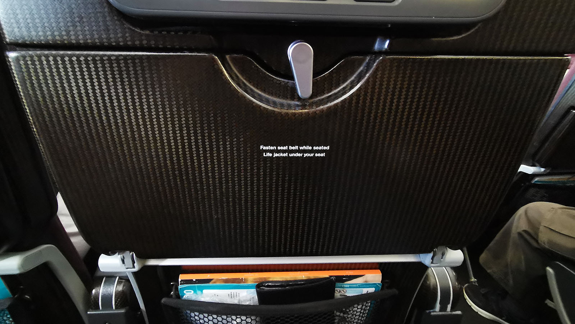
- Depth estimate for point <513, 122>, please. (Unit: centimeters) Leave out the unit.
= 38.4
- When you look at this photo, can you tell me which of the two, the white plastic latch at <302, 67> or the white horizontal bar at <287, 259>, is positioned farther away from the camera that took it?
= white horizontal bar
